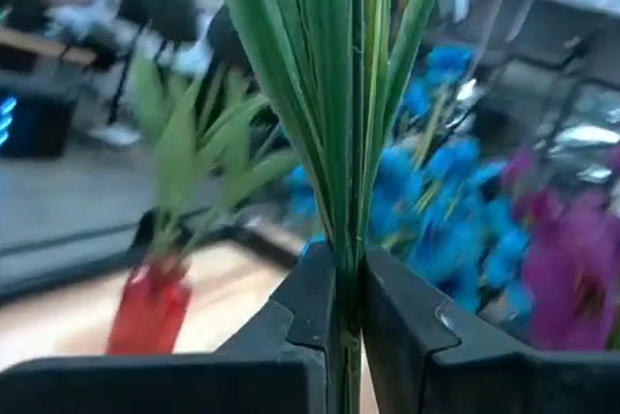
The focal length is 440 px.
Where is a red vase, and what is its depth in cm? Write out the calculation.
Position in the image: (158, 291)
Edge pixels: (121, 298), (183, 317)
Span in the image = sqrt((183 - 121)^2 + (317 - 298)^2) = 65 px
Actual span: about 5.0 cm
Distance = focal length * actual span / span in the image = 440 * 5.0 / 65 = 33.8 cm
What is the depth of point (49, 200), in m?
2.804
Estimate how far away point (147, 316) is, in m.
0.333
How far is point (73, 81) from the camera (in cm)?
357.4
